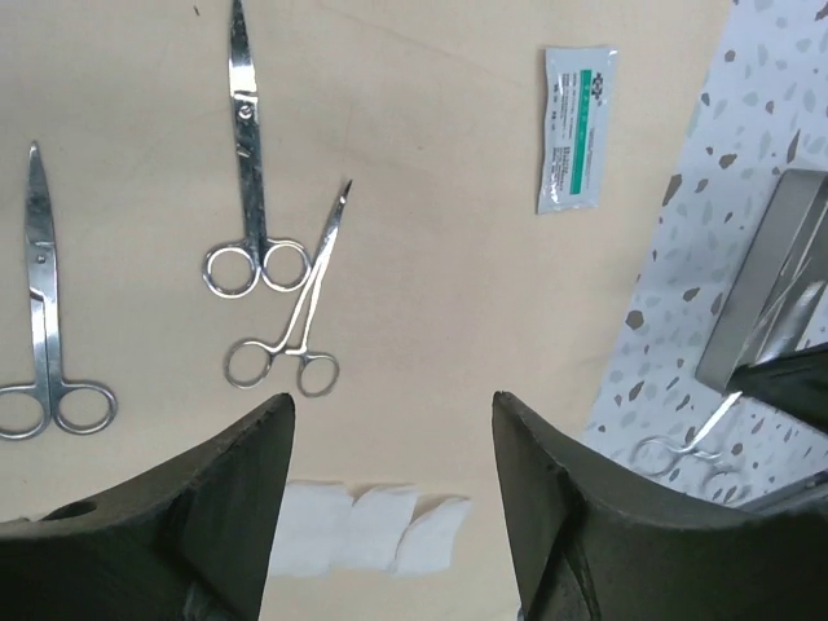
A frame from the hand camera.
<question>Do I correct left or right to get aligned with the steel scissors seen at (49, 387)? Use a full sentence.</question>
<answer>Relative to the end effector, the steel scissors seen at (49, 387) falls on the left.</answer>
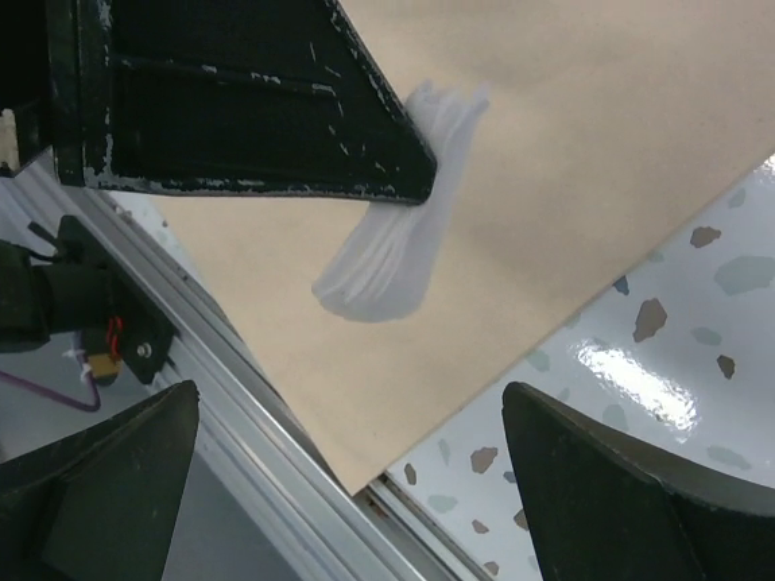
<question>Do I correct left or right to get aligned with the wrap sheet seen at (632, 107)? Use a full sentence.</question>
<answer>Relative to the end effector, the wrap sheet seen at (632, 107) falls on the right.</answer>
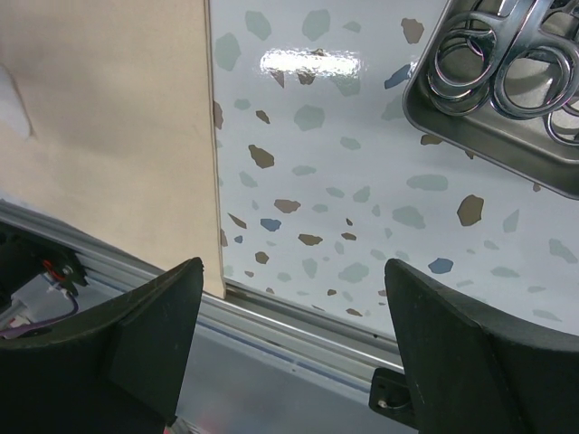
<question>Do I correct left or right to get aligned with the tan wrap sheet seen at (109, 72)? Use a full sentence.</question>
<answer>Relative to the end effector, the tan wrap sheet seen at (109, 72) falls on the left.</answer>
